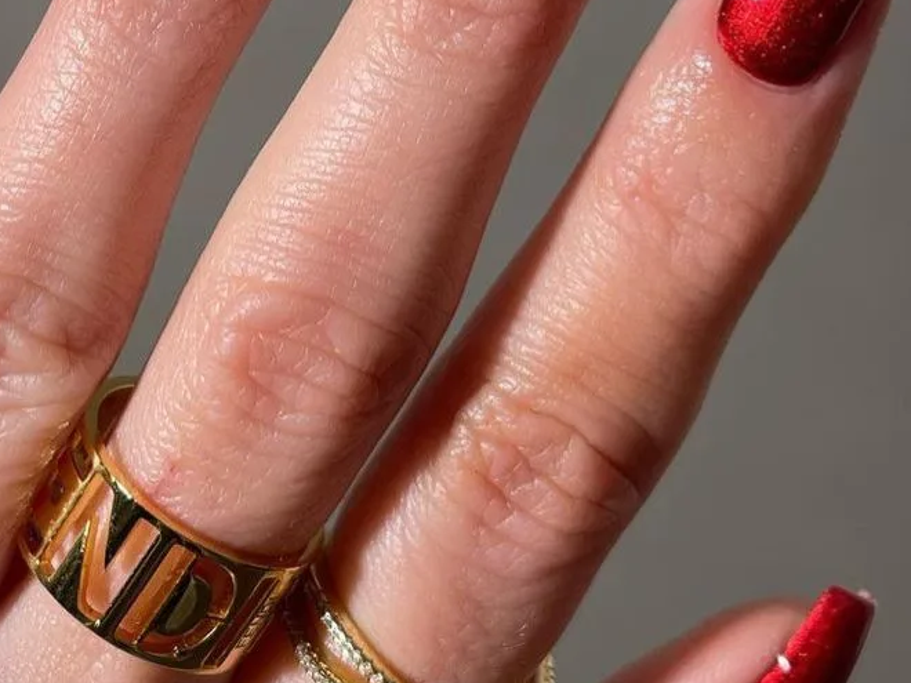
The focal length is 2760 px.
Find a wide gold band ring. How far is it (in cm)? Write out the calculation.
Position in the image: (141, 558)
Edges: (49, 472), (246, 647)
Apparent span = sqrt((246 - 49)^2 + (647 - 472)^2) = 264 px
Physical span: about 1.8 cm
Depth = focal length * physical span / apparent span = 2760 * 1.8 / 264 = 18.8 cm
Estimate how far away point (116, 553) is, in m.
0.193
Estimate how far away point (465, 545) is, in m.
0.197
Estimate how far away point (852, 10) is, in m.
0.185
